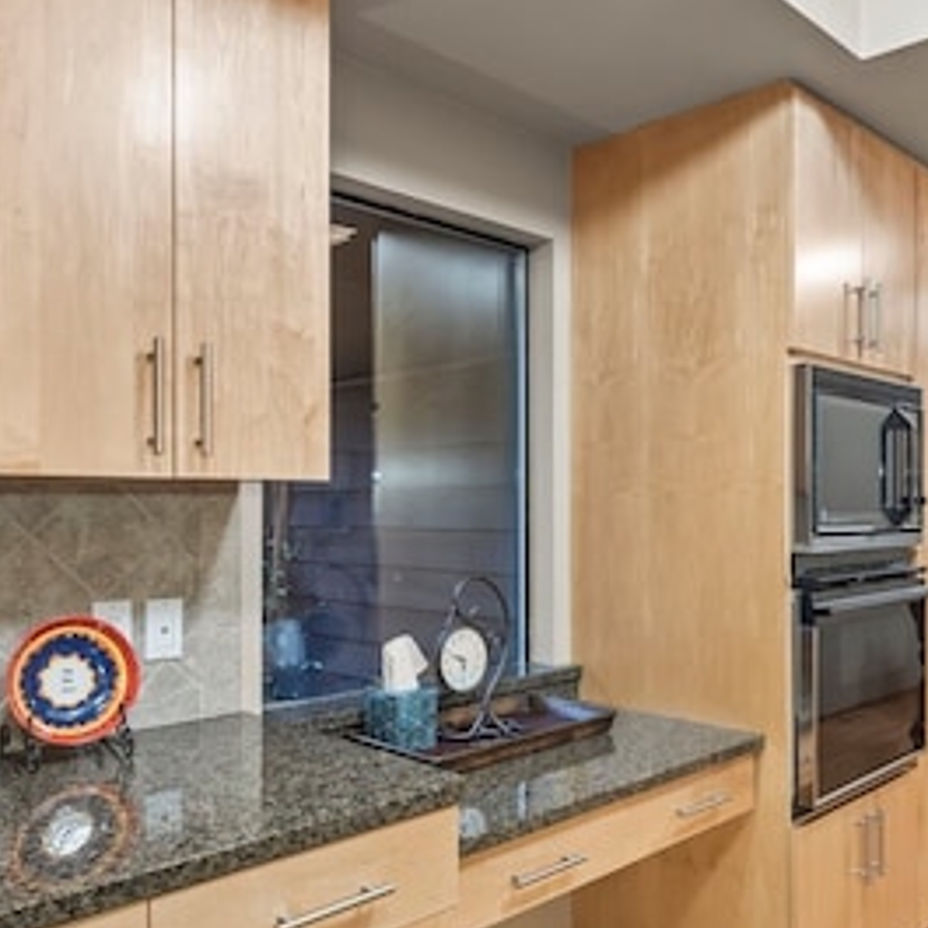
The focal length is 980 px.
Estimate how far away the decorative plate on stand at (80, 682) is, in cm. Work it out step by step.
Edge pixels: (3, 683), (141, 683)
True span: about 23.5 cm
Apparent span = 141 - 3 = 138 px
Depth = focal length * true span / apparent span = 980 * 23.5 / 138 = 166.9 cm
